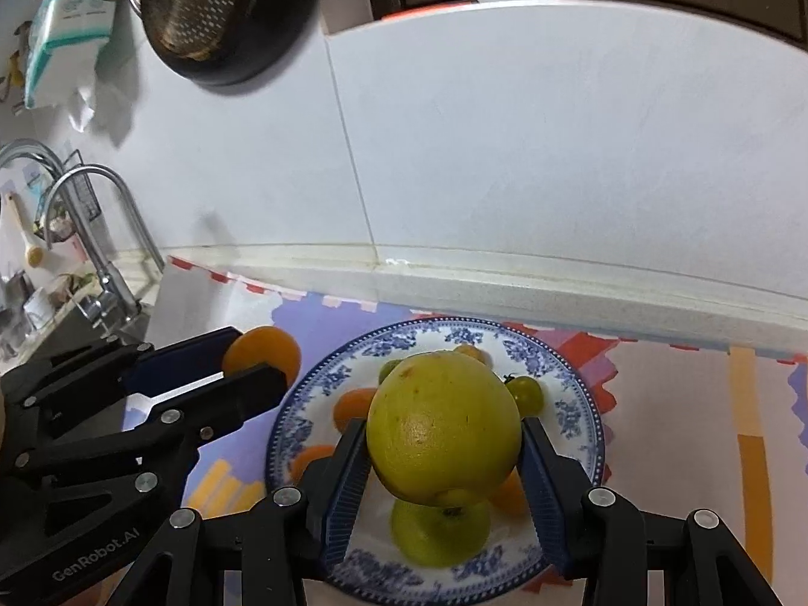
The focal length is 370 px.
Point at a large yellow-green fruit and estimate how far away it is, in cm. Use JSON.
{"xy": [443, 429], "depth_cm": 9.4}
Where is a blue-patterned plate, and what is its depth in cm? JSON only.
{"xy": [376, 573], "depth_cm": 16.0}
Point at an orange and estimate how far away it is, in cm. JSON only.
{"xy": [269, 344], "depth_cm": 13.9}
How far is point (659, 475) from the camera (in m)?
0.185
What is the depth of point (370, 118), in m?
0.236
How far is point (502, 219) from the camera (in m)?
0.260
